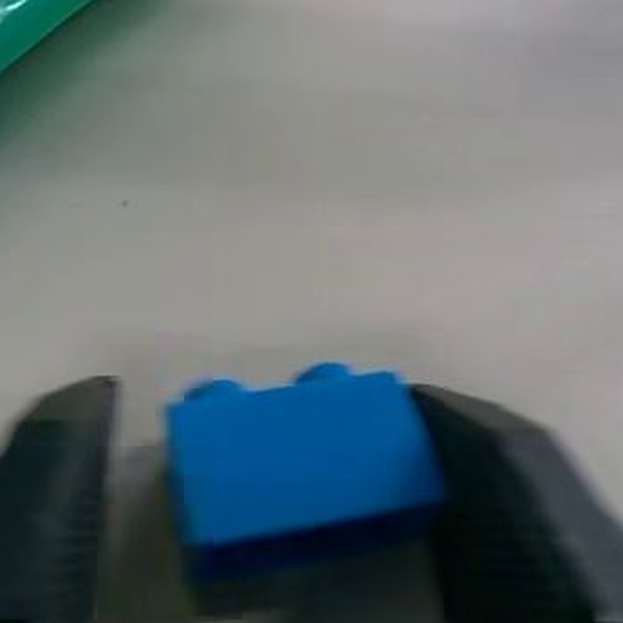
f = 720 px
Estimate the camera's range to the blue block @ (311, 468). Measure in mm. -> It's about 87 millimetres away.
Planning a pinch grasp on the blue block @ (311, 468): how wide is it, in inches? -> Somewhere near 0.9 inches.
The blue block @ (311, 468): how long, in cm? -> Approximately 3.2 centimetres.
